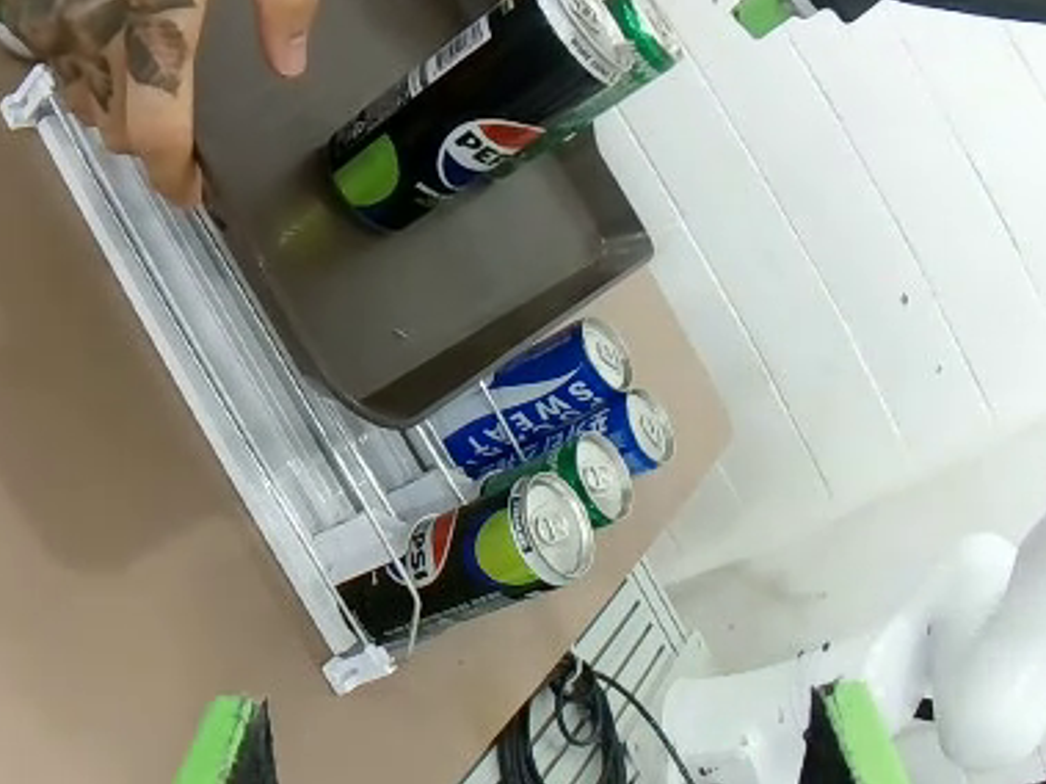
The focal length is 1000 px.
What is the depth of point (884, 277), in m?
1.801
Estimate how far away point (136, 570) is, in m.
0.465
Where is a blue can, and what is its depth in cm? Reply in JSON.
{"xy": [572, 376], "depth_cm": 58.0}
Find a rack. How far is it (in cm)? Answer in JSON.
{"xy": [332, 487], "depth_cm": 56.9}
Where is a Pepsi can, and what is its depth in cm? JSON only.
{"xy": [456, 122], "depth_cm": 45.1}
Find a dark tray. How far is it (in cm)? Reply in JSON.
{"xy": [407, 316], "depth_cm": 48.6}
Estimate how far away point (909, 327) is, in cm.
180.1
